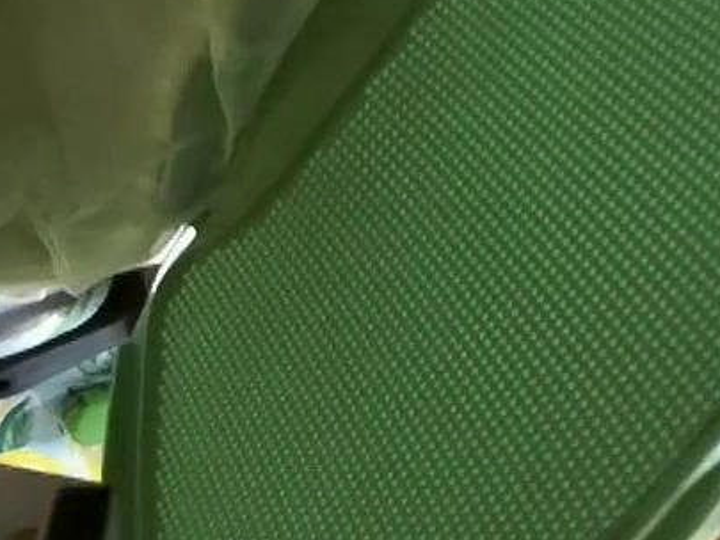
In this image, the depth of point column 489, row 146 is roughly 314 mm.
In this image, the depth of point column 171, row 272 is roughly 392 mm.
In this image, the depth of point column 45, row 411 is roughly 760 mm.
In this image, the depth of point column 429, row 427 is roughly 289 mm.
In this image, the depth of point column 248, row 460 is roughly 333 mm.
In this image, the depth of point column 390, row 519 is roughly 286 mm.
